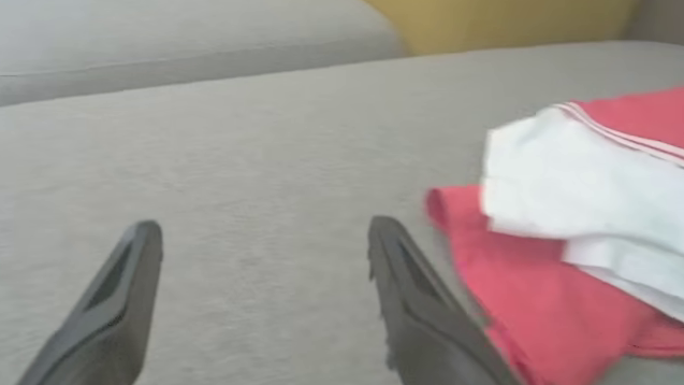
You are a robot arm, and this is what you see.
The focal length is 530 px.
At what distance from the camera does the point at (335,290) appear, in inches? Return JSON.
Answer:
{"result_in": 9.5}
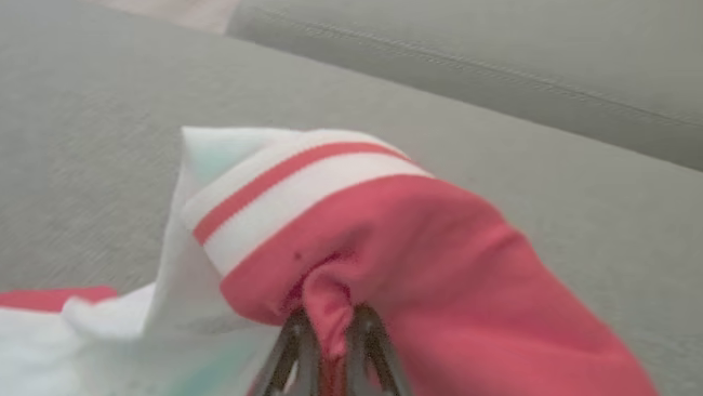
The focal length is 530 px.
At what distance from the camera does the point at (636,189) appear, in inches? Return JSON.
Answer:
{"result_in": 12.2}
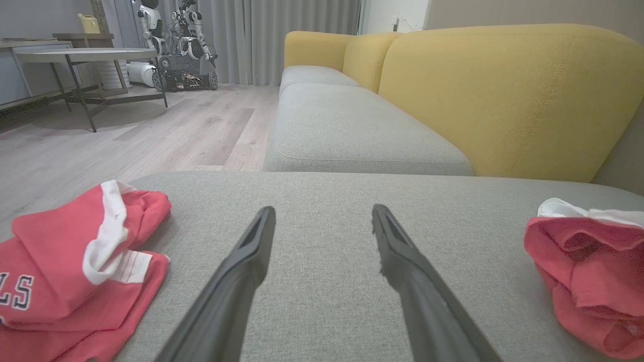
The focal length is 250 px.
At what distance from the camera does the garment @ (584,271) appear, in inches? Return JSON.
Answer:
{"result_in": 7.3}
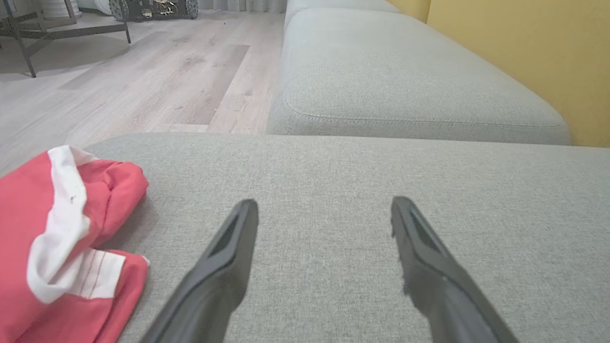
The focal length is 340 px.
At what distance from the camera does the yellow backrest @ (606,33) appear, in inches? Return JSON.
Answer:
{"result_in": 22.3}
